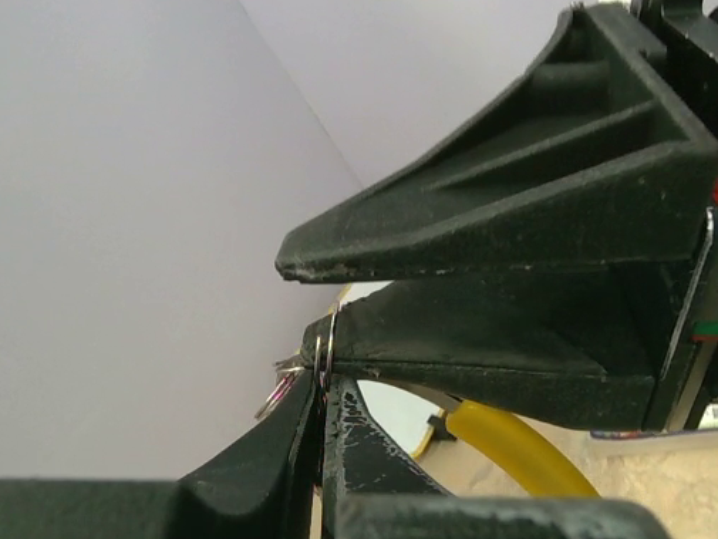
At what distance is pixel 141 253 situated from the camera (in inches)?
25.11

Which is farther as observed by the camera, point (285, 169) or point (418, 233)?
point (285, 169)

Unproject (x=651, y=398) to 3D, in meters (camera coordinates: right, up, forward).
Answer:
(0.062, -0.027, 0.115)

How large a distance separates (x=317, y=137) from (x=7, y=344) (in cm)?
49.9

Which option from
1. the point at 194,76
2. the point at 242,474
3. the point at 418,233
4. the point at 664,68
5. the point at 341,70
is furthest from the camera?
the point at 341,70

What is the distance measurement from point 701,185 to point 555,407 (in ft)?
0.186

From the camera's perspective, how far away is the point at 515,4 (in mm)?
594

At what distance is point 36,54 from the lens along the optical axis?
579mm

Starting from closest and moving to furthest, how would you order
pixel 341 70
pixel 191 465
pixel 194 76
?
pixel 191 465 → pixel 194 76 → pixel 341 70

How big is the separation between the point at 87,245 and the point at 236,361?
229mm

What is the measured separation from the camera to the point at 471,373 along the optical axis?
0.119m

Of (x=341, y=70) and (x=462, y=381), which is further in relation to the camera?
(x=341, y=70)

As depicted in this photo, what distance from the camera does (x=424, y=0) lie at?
64.3 cm

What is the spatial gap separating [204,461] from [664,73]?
0.654 m

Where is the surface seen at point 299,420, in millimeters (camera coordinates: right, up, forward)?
(-11, -28, 102)

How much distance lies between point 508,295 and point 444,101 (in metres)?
0.624

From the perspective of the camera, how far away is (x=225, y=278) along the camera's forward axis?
71.0 cm

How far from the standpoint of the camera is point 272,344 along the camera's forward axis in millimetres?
749

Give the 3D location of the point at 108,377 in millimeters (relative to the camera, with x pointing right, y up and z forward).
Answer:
(-274, -118, 598)

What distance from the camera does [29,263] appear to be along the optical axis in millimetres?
556

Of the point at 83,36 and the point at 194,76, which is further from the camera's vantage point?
the point at 194,76

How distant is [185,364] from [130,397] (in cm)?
7.4

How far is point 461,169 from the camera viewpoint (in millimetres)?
122
